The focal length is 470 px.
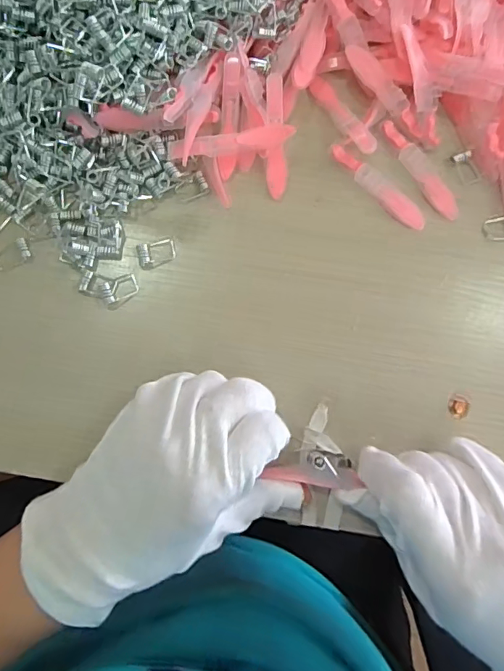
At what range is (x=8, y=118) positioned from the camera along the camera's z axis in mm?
273

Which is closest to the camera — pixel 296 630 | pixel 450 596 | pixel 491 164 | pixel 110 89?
pixel 450 596

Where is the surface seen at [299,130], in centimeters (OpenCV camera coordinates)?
(3.3, -14.2, 30.7)

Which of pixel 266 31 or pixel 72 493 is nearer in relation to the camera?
pixel 72 493

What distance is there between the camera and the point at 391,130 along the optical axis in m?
0.30

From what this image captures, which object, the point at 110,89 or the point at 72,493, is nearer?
the point at 72,493

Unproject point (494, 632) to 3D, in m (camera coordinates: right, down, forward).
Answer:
(0.099, 0.120, 0.226)

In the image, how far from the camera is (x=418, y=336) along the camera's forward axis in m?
0.30

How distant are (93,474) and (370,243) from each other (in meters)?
0.21

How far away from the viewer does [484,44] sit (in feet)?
0.95

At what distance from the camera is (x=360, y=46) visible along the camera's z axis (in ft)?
0.95

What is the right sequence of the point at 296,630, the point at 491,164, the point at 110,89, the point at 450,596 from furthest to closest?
1. the point at 296,630
2. the point at 491,164
3. the point at 110,89
4. the point at 450,596

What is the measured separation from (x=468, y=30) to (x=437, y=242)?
13.9cm

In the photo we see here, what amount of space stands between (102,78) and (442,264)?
240mm

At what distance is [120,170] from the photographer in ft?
0.94

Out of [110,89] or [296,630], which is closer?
[110,89]

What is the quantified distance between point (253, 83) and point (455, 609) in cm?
29.2

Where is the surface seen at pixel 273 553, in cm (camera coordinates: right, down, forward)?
(1.5, 17.0, 41.2)

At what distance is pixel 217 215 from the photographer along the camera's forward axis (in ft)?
0.97

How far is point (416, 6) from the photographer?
280 millimetres

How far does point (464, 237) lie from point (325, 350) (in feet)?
0.38

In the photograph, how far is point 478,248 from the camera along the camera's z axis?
30.3 cm

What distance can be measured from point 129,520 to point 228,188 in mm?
198
